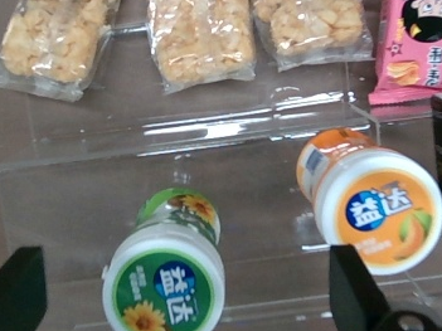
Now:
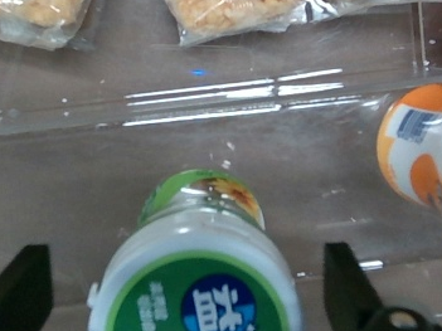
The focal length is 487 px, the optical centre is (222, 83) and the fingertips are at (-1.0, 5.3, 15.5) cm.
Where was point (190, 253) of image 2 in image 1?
[158, 250]
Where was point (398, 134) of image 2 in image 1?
[306, 165]
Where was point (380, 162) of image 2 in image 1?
[299, 183]
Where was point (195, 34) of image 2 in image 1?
[176, 85]
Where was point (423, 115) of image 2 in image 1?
[319, 155]
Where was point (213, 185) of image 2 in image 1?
[183, 200]
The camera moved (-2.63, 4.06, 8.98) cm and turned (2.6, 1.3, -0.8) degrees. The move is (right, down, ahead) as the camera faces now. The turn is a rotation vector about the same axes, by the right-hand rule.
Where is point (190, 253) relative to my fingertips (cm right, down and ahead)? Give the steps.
In image 1: (158, 250)
Lens distortion: small
With the camera's turn undone = (158, 250) rotated by (-2.6, -1.3, 0.8) degrees = (143, 275)
Parallax in x = 143 - 190 = -47 px
Pixels from centre = 143 - 222 = -79 px
Depth = (focal length · move right - pixels from centre · move ahead) / parallax = (487 · (-2.63) - (-79) · 8.98) / (-47) = (-1280.81 - (-709.42)) / (-47) = -571.39 / (-47) = 12.2 cm
Right of the camera = (x - centre x) · depth / focal length = (190 - 222) · 12.2 / 487 = -0.8 cm
Down from the camera = (y - centre y) · depth / focal length = (253 - 83) · 12.2 / 487 = 4.3 cm
From the fingertips = (right, down, depth) - fingertips = (-0.8, 4.3, 12.2) - (-1.0, 5.3, 15.5) = (0.2, -1.0, -3.3) cm
Between the fingers? maybe
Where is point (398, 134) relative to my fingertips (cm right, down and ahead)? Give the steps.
In image 1: (306, 165)
Lens distortion: small
With the camera's turn undone = (306, 165) rotated by (-2.6, -1.3, 0.8) degrees = (294, 189)
Parallax in x = 294 - 398 = -104 px
Pixels from centre = 294 - 222 = 72 px
Depth = (focal length · move right - pixels from centre · move ahead) / parallax = (487 · (-2.63) - 72 · 8.98) / (-104) = (-1280.81 - 646.56) / (-104) = -1927.37 / (-104) = 18.5 cm
Right of the camera = (x - centre x) · depth / focal length = (398 - 222) · 18.5 / 487 = 6.7 cm
Down from the camera = (y - centre y) · depth / focal length = (134 - 83) · 18.5 / 487 = 1.9 cm
From the fingertips = (right, down, depth) - fingertips = (6.7, 1.9, 18.5) - (-1.0, 5.3, 15.5) = (7.7, -3.4, 3.0) cm
Between the fingers? no
